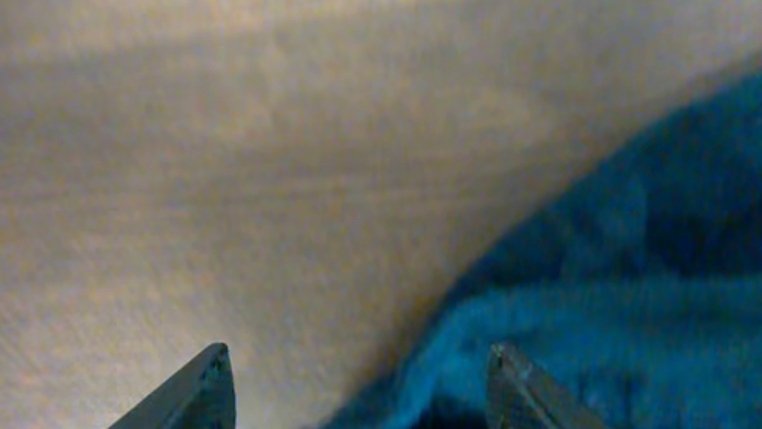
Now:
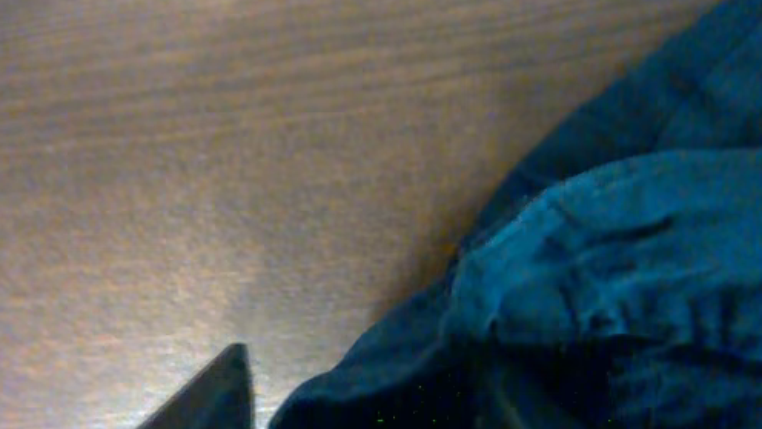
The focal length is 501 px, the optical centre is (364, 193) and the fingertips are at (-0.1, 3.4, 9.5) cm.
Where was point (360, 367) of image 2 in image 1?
out of view
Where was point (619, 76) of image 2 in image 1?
[539, 208]
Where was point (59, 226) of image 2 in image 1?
[78, 311]
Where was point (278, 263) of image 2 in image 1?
[267, 352]
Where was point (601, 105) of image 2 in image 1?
[524, 230]
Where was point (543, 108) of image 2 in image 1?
[484, 229]
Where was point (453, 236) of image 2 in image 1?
[412, 334]
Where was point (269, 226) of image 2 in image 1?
[261, 318]
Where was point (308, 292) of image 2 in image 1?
[292, 379]
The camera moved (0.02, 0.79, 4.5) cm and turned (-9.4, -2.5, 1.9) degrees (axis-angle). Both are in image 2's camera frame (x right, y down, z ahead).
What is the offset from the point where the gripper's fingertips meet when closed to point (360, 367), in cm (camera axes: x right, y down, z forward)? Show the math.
In image 1: out of view, so can't triangulate
Estimated depth: about 8.7 cm
Right of the camera = (x - centre x) * depth / focal length = (360 - 364) * 8.7 / 501 = -0.1 cm
Down from the camera = (y - centre y) * depth / focal length = (367 - 193) * 8.7 / 501 = 3.0 cm
Offset = (right, down, depth) - fingertips = (-0.1, 3.0, 8.7) - (-0.1, 3.4, 9.5) = (0.0, -0.4, -0.8) cm
Between the fingers? yes
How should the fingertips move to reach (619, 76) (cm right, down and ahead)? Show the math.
In image 1: (539, 208)
Lens distortion: small
With the camera's turn undone = (539, 208) rotated by (9.4, 2.5, -1.9) degrees = (565, 119)
Shift in x = 565 - 619 = -54 px
Pixels from centre = 565 - 364 = 201 px
Depth = (focal length * move right - pixels from centre * move ahead) / shift = (501 * 0.02 - 201 * 4.5) / (-54) = (10.02 - 904.5) / (-54) = -894.48 / (-54) = 16.6 cm
Right of the camera: about 8.6 cm
Down from the camera: about -3.9 cm
Offset = (right, down, depth) - fingertips = (8.6, -3.9, 16.6) - (-0.1, 3.4, 9.5) = (8.7, -7.3, 7.1) cm
Between the fingers? no
